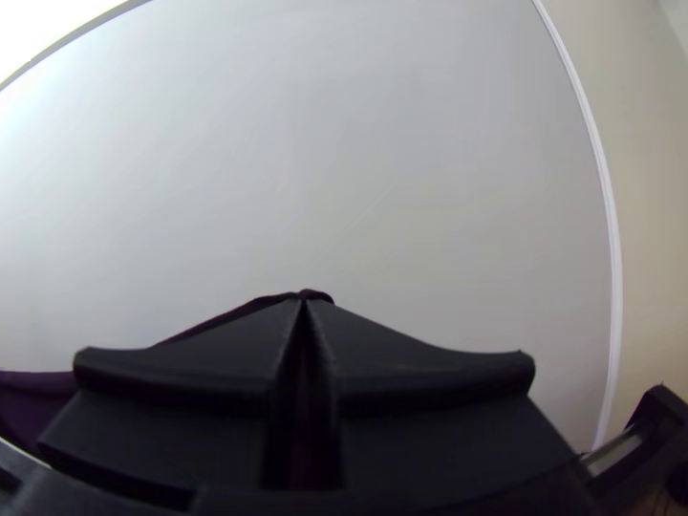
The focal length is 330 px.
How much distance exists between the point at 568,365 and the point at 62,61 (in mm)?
1447

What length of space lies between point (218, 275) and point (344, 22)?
54.9cm

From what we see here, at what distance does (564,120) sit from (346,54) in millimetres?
493

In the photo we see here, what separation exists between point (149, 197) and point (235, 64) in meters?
0.31

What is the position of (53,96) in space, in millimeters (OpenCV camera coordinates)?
(-729, -391, 506)

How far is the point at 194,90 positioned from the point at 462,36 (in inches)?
22.09

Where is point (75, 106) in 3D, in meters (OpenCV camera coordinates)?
(-0.626, -0.340, 0.513)

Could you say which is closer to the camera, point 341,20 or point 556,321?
point 341,20

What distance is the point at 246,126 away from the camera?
1.762ft

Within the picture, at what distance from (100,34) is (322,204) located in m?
0.72

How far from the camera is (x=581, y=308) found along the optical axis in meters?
0.58

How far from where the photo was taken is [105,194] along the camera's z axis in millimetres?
537

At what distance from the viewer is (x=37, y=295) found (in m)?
0.54

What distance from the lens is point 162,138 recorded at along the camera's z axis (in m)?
0.53

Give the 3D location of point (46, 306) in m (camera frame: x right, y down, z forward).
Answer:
(-0.710, 0.148, 0.547)

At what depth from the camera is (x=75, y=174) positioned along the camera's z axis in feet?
1.73

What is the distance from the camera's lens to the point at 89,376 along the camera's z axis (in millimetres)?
34

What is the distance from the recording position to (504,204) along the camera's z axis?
0.56 metres

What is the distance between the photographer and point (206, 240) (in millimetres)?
552
